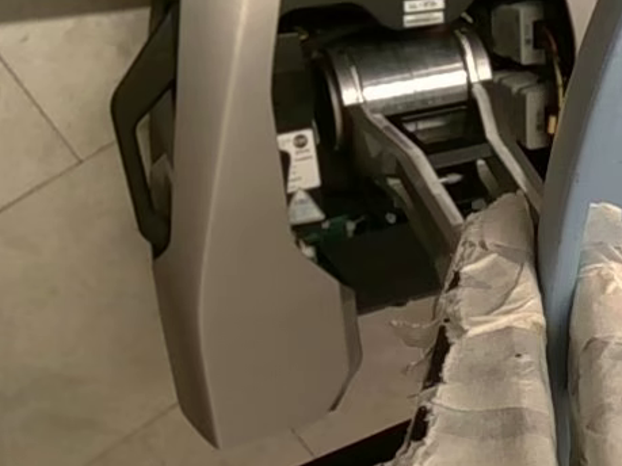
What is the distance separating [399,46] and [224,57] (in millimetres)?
189

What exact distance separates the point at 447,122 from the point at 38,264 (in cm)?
49.4

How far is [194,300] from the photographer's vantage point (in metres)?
0.865

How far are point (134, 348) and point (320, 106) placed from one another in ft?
1.379

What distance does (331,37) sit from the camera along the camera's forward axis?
897 mm

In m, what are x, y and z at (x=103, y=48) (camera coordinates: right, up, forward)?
(-0.213, 0.194, 1.000)

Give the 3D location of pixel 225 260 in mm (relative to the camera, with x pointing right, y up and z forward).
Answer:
(-76, -27, 856)

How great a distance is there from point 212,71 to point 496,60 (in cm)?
32.1

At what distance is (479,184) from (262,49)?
0.242m

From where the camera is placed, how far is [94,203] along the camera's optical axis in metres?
1.055

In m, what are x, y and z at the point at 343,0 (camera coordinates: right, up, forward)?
(0.032, 0.206, 0.805)

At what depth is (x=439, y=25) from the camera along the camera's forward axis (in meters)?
0.891

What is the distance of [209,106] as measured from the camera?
0.813m

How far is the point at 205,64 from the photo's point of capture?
802 mm

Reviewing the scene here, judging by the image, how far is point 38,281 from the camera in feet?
3.512

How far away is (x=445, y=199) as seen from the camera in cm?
80.3

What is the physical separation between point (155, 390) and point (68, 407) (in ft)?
0.334

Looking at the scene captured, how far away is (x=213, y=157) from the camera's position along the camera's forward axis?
82.4 cm
